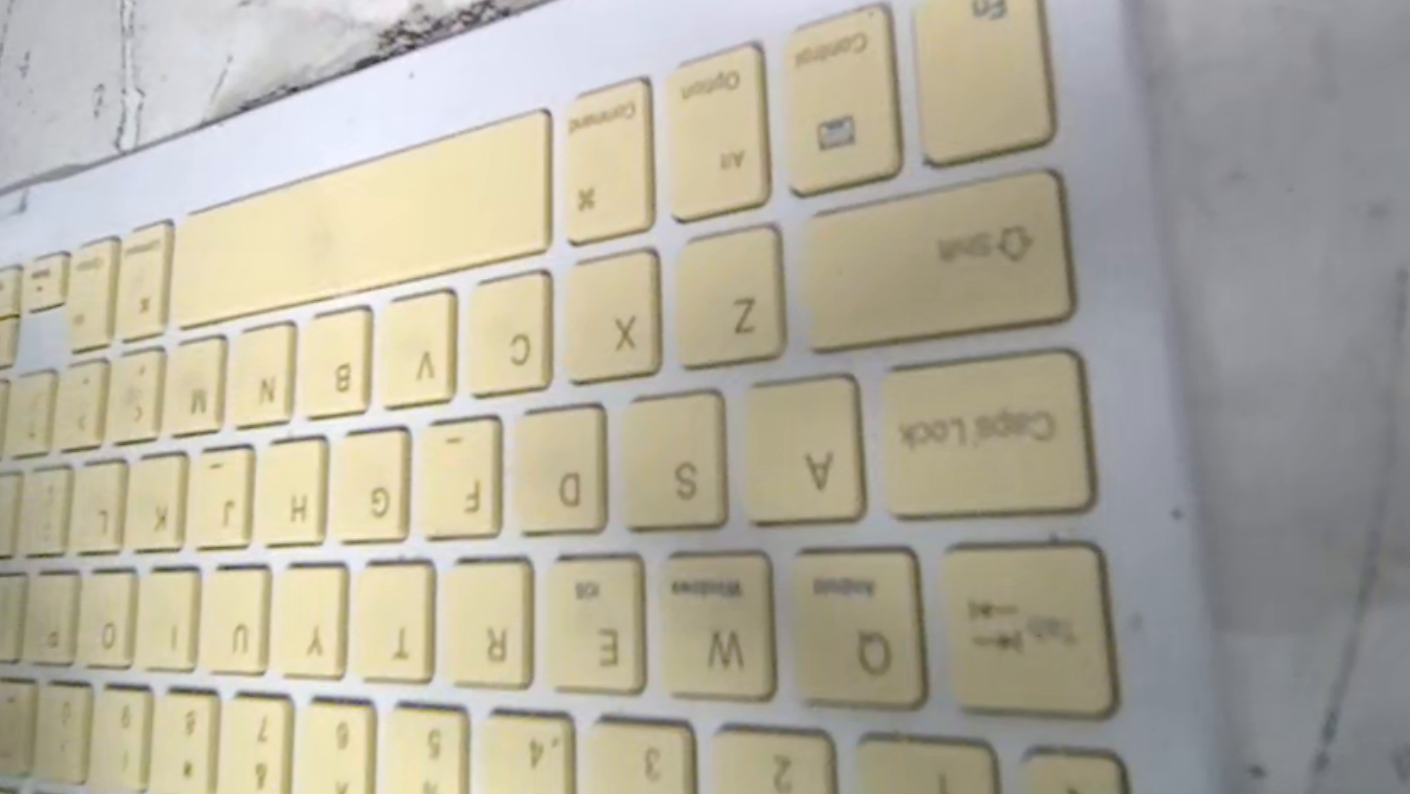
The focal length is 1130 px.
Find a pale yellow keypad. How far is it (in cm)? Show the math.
Location: (985, 21)
Endpoints: (918, 71), (1047, 55)
Span in pixels = sqrt((1047 - 918)**2 + (71 - 55)**2) = 130 px
Actual span ~ 1.3 cm
Depth = focal length * actual span / span in pixels = 1130 * 1.3 / 130 = 11.3 cm
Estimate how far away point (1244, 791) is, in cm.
9.6
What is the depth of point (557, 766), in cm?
13.4
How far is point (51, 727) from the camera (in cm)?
19.1
